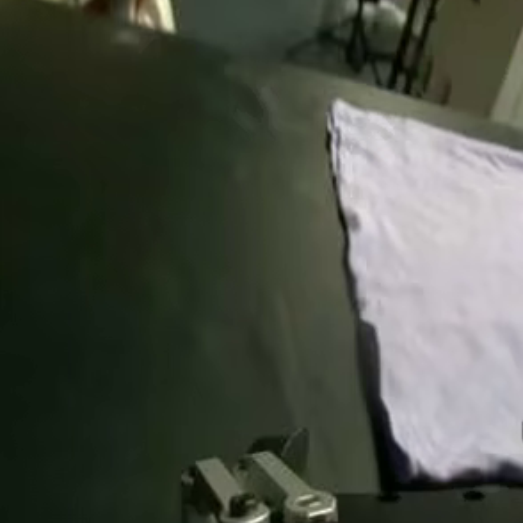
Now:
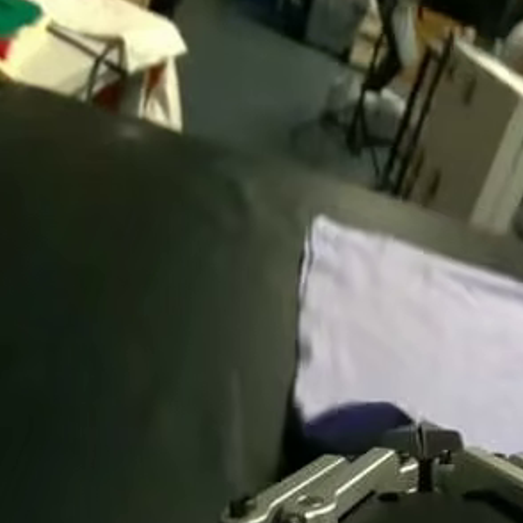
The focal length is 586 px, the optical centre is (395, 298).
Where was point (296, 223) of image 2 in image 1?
[317, 123]
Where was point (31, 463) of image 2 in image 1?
[68, 386]
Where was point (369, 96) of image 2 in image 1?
[366, 8]
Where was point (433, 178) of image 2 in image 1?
[443, 90]
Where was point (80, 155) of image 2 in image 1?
[76, 62]
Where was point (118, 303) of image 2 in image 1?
[139, 215]
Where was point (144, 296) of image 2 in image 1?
[166, 206]
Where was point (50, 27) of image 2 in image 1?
out of view
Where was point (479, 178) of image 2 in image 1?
[494, 83]
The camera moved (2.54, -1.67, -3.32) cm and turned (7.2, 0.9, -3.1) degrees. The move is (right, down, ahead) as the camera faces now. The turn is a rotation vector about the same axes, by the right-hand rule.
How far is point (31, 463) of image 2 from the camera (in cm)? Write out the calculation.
Match in image 1: (68, 386)
Lens distortion: small
Corrected for the turn = (68, 386) rotated by (-7.2, -0.9, 3.1) degrees = (41, 445)
Disparity in y = 445 - 463 = -18 px
Pixels from centre = 445 - 298 = 147 px
Depth = (focal length * move down - pixels from centre * move ahead) / disparity = (586 * (-1.67) - 147 * (-3.32)) / (-18) = (-978.62 - (-488.04)) / (-18) = -490.58 / (-18) = 27.3 cm
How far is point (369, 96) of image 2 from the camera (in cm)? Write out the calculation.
Match in image 1: (366, 8)
Lens distortion: small
Corrected for the turn = (366, 8) rotated by (-7.2, -0.9, 3.1) degrees = (371, 93)
Disparity in y = 93 - 96 = -3 px, too small to triangulate
Depth: about 370.8 cm
